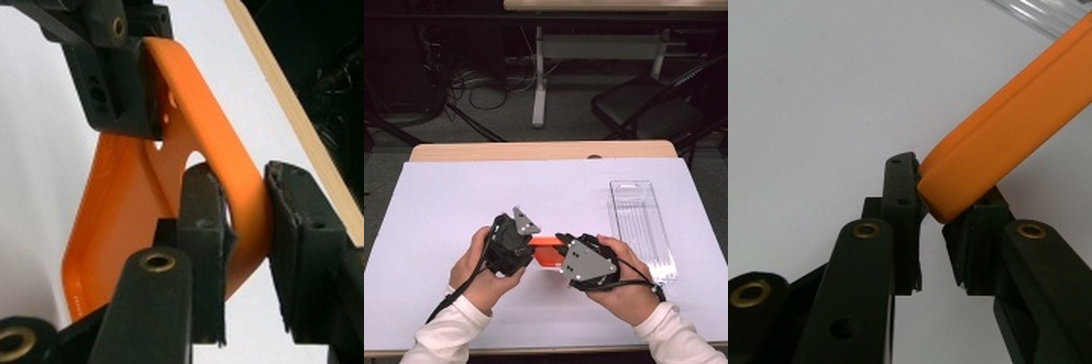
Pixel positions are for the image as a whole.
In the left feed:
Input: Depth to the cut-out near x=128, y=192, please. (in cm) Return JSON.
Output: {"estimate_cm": 15.7}
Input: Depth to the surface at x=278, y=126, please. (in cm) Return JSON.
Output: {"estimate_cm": 48.1}
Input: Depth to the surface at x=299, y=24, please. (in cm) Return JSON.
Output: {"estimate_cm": 151.8}
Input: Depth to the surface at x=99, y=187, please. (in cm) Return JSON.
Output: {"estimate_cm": 16.6}
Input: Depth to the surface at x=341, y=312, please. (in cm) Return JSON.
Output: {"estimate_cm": 7.2}
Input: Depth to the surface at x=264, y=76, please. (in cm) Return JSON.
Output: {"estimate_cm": 52.4}
